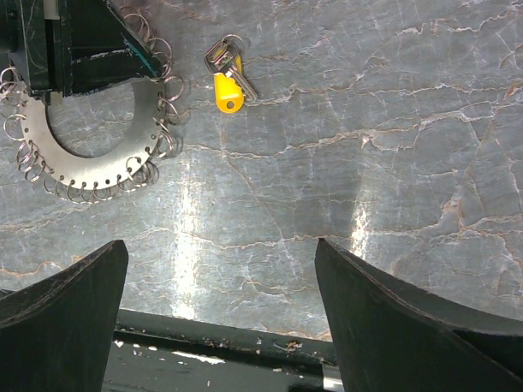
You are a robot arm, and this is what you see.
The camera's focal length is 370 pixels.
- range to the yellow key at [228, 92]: 11.0 inches
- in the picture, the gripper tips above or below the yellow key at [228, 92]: below
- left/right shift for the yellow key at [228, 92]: 0.2 inches to the right
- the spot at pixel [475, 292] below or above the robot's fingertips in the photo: below
